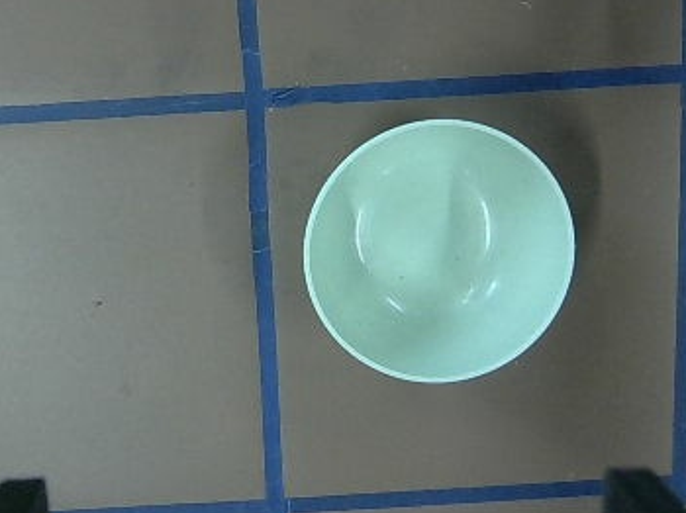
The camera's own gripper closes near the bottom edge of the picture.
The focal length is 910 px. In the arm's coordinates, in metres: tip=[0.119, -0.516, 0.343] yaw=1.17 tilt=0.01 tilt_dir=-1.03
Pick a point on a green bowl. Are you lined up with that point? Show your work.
Green bowl: at (438, 230)
Going straight down, the gripper lands at: (280, 208)
Error right in the image ≈ 0.087 m
Error up in the image ≈ -0.013 m
Image right, in the arm's axes = (cos(yaw), sin(yaw)) = (cos(1.17), sin(1.17)) = (0.390, 0.921)
Image up, in the arm's axes = (-sin(yaw), cos(yaw)) = (-0.921, 0.390)
Move = error right × image right + error up × image up = 0.087 × (0.390, 0.921) + (-0.013) × (-0.921, 0.390) = (0.046, 0.075) m
Target = tip + move = (0.119, -0.516) + (0.046, 0.075) = (0.165, -0.441) m
Distance to move = √(0.046² + 0.075²) = 0.088 m
Lined up (within 0.02 m)? 0.088 ≥ 0.02, so no
